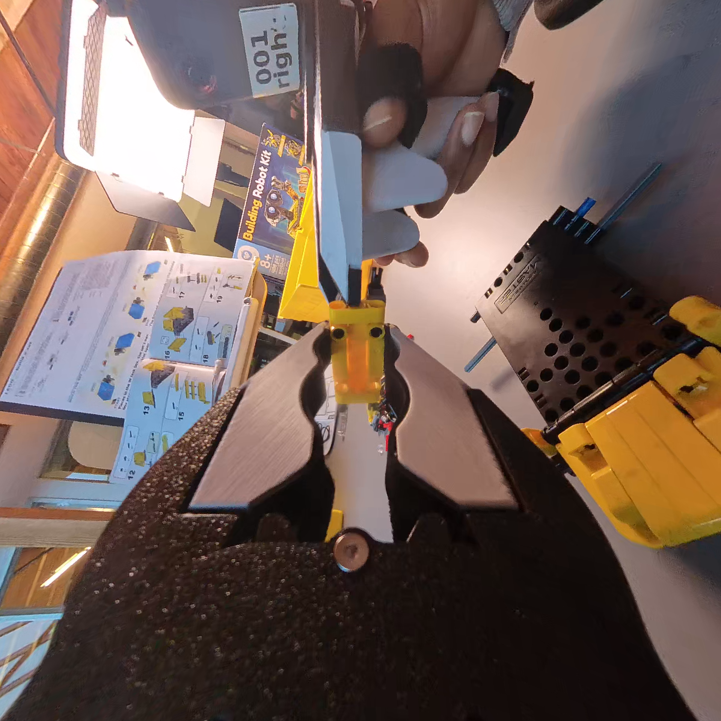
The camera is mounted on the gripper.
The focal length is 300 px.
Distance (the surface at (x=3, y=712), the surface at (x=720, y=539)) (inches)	209
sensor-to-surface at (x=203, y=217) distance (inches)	116
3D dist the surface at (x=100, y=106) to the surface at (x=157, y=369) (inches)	14
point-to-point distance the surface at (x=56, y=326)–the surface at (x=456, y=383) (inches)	28
